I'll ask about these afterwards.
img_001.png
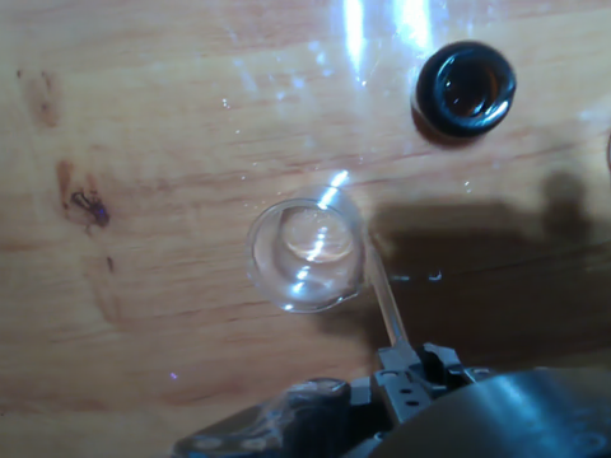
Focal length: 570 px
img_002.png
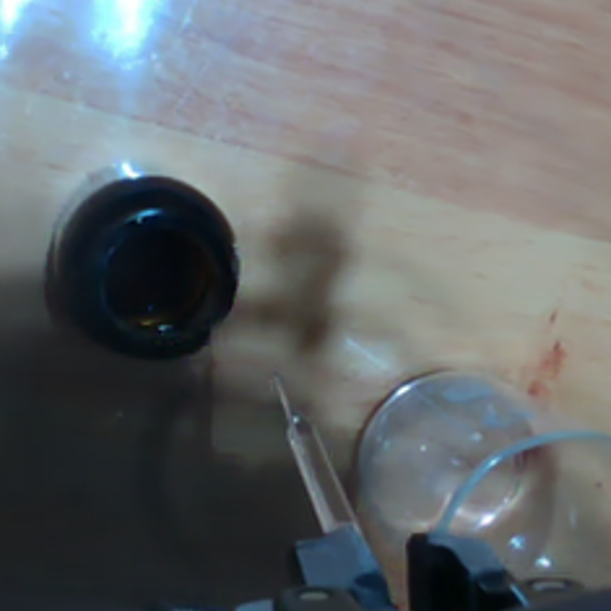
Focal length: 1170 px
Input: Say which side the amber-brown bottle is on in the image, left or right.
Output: Left.
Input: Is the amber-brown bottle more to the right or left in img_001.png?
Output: Right.
